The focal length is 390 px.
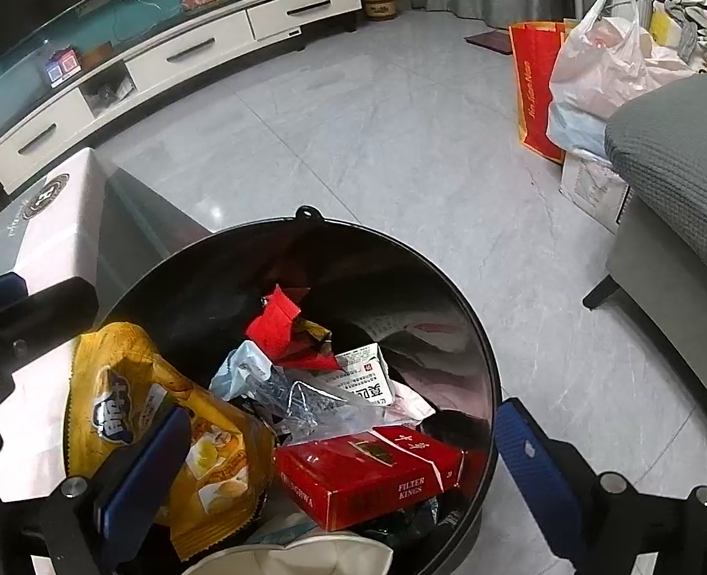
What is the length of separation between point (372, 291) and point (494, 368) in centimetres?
10.8

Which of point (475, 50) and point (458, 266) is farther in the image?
point (475, 50)

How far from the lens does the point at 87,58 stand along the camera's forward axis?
3.975 ft

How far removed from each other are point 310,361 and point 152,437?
0.170 m

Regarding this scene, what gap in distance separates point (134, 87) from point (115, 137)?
0.261m

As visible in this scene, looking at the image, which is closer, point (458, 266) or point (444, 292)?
point (444, 292)

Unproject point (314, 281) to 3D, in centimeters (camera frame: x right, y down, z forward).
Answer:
(-2.6, -0.4, 25.9)

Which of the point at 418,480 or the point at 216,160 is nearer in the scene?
the point at 418,480

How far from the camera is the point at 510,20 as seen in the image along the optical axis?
1.557m

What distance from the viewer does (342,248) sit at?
22.6 cm

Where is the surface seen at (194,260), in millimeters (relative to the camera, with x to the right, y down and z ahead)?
(-101, -17, 230)

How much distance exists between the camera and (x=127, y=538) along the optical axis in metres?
0.058

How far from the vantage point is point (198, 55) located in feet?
4.760

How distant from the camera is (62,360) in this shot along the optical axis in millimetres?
201

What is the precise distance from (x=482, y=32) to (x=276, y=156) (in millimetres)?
1422

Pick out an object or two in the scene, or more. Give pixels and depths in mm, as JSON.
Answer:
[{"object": "round black trash bin", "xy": [477, 342], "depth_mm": 162}, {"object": "red cardboard cigarette box", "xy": [371, 476], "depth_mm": 165}]

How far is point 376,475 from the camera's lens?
0.167 m

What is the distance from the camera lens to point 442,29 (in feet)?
5.500
